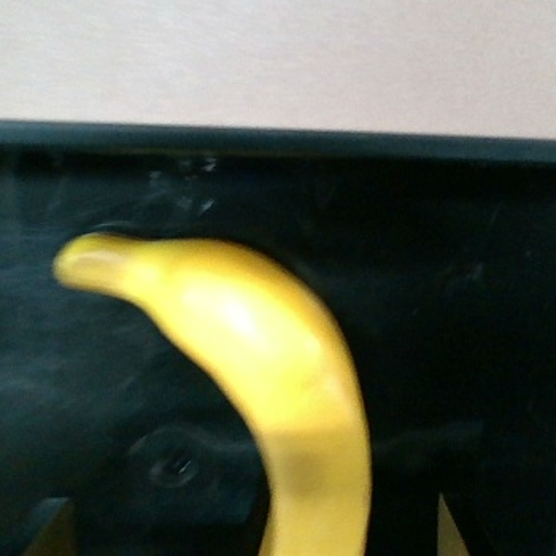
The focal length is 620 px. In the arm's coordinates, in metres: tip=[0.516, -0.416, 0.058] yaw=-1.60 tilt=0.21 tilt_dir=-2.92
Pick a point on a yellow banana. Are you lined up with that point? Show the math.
Yellow banana: pixel (281, 412)
Spot straight below the gripper: (260, 455)
Gap right in the image ≈ 0.008 m
Gap up in the image ≈ 0.015 m
Image right, in the arm's axes = (cos(yaw), sin(yaw)) = (cos(-1.60), sin(-1.60)) = (-0.029, -1.000)
Image up, in the arm's axes = (-sin(yaw), cos(yaw)) = (1.000, -0.029)
Move = gap right * image right + gap up * image up = 0.008 * (-0.029, -1.000) + 0.015 * (1.000, -0.029) = (0.015, -0.008) m
Target = tip + move = (0.516, -0.416) + (0.015, -0.008) = (0.531, -0.424) m
Distance to move = sqrt(0.015^2 + (-0.008)^2) = 0.017 m
Lined up (within 0.02 m)? 0.017 < 0.02, so yes
